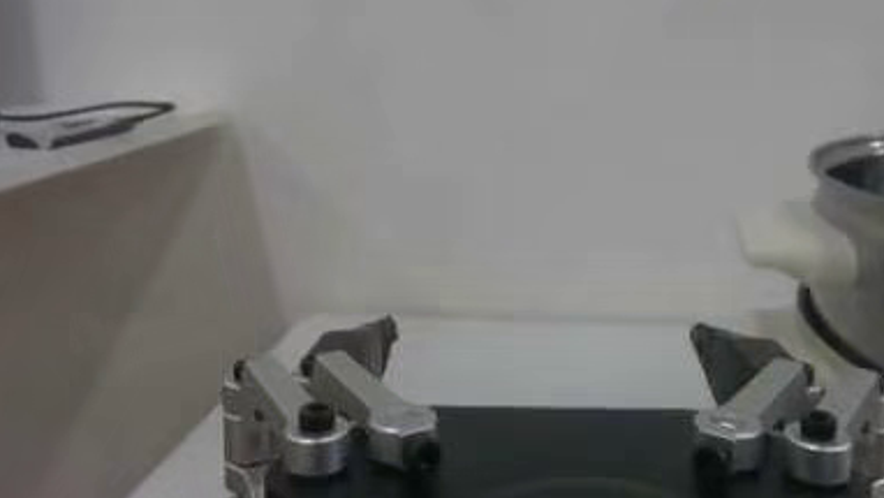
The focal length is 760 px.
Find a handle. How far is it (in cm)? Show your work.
Location: (794, 244)
Edge pixels: (741, 243), (852, 243)
Span in pixels = 852 - 741 = 111 px
Actual span ~ 4.6 cm
Distance from the camera = focal length * actual span / span in pixels = 760 * 4.6 / 111 = 31.5 cm
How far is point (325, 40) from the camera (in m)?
0.727
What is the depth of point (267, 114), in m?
0.747
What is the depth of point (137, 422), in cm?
83.1
